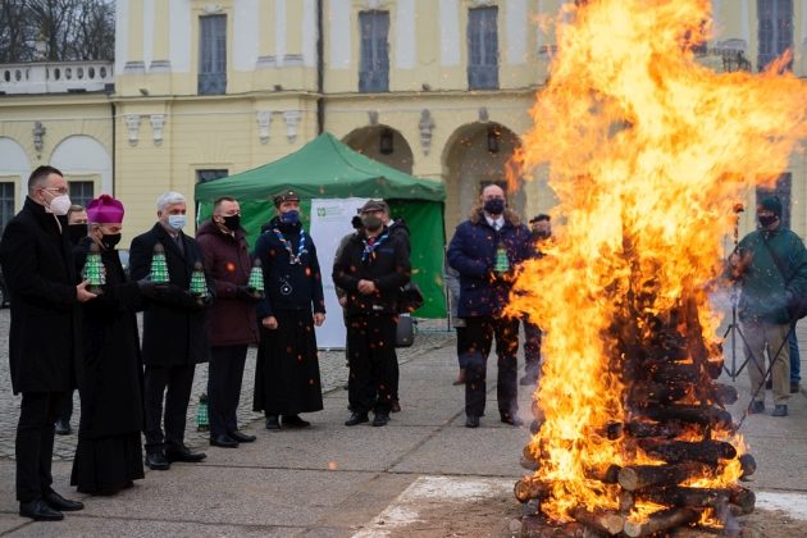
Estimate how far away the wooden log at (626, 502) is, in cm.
580.5
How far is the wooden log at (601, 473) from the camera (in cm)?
590.2
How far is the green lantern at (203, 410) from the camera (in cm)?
993.0
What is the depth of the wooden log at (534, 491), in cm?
628.1
